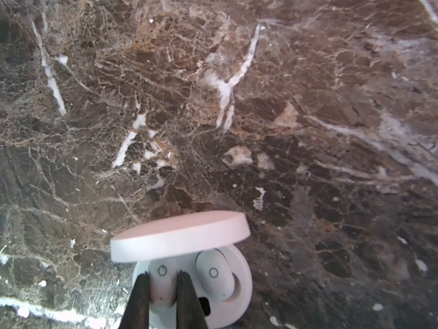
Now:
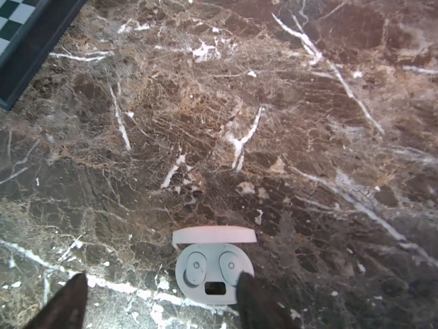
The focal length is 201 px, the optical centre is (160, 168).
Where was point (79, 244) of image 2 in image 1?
[4, 259]
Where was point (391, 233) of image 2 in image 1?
out of view
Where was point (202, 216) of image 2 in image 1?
[174, 204]
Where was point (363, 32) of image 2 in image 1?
out of view
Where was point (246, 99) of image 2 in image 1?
[235, 14]
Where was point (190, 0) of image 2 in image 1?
out of view
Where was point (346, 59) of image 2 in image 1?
out of view
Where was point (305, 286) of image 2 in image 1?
[332, 299]
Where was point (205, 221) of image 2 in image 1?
[179, 211]
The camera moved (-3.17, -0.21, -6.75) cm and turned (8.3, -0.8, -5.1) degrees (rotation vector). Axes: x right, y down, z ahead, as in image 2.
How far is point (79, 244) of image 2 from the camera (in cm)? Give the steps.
Match in image 1: (4, 259)
Lens distortion: small, but non-square pixels can throw off triangulation
Depth ≈ 19.7 cm
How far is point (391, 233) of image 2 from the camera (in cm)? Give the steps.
Match in image 1: out of view, so can't triangulate
Depth ≈ 16.2 cm
